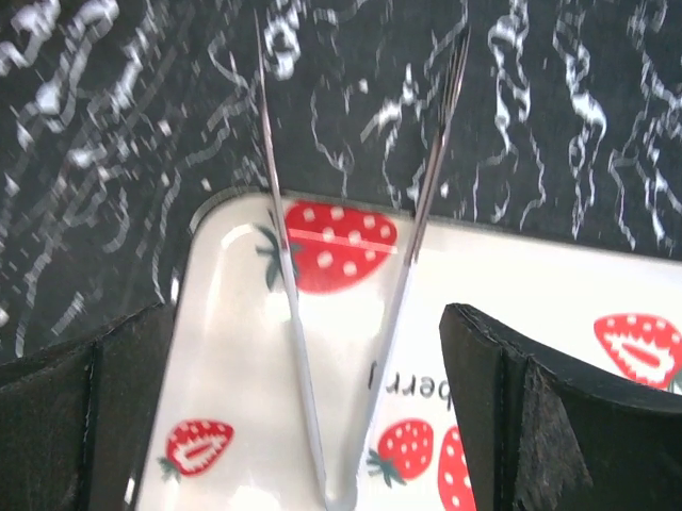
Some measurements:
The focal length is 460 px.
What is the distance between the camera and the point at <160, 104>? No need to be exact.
30 cm
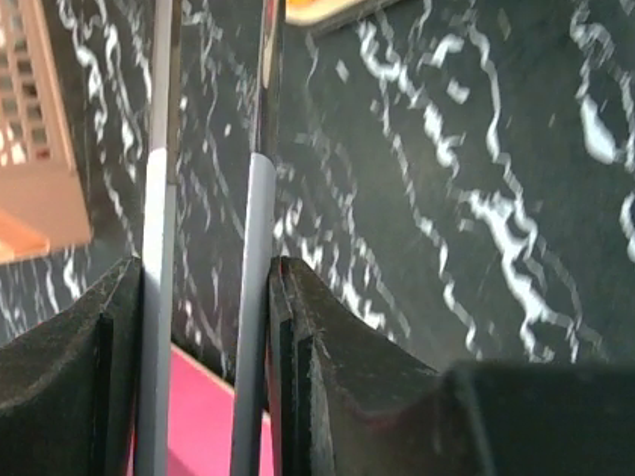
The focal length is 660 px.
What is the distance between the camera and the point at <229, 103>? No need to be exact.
41 cm
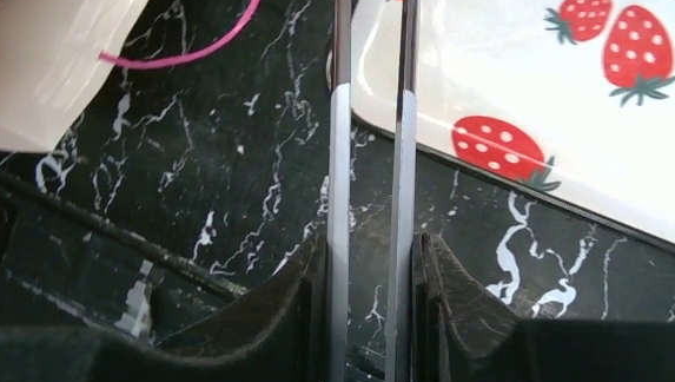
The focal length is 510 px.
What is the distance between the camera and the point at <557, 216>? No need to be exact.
34 cm
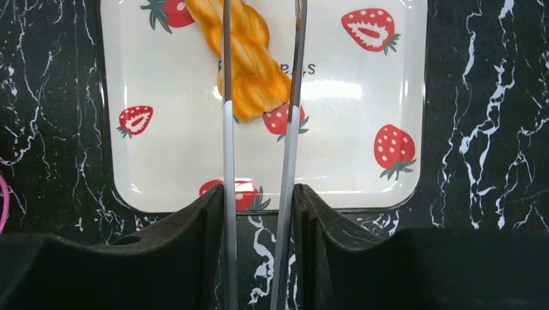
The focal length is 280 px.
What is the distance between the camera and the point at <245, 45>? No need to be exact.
28 cm
